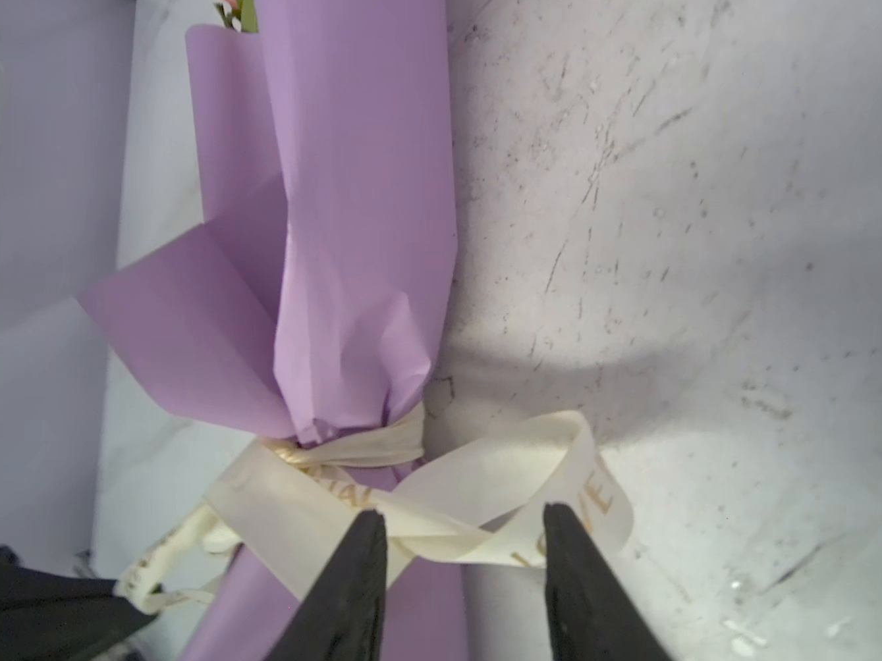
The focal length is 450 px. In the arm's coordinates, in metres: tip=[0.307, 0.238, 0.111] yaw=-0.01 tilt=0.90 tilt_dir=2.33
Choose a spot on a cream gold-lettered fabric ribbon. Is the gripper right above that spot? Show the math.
Cream gold-lettered fabric ribbon: pixel (284, 500)
Going straight down, the gripper lands at: (555, 479)
Offset right in the picture ≈ -0.086 m
Offset up in the picture ≈ -0.014 m
Picture right, in the arm's axes = (cos(yaw), sin(yaw)) = (cos(-0.01), sin(-0.01)) = (1.000, -0.010)
Picture up, in the arm's axes = (-sin(yaw), cos(yaw)) = (0.010, 1.000)
Move = offset right × picture right + offset up × picture up = -0.086 × (1.000, -0.010) + (-0.014) × (0.010, 1.000) = (-0.086, -0.013) m
Target = tip + move = (0.307, 0.238) + (-0.086, -0.013) = (0.221, 0.225) m
Distance to move = √((-0.086)² + (-0.013)²) = 0.087 m
Lined up (within 0.02 m)? 0.087 ≥ 0.02, so no
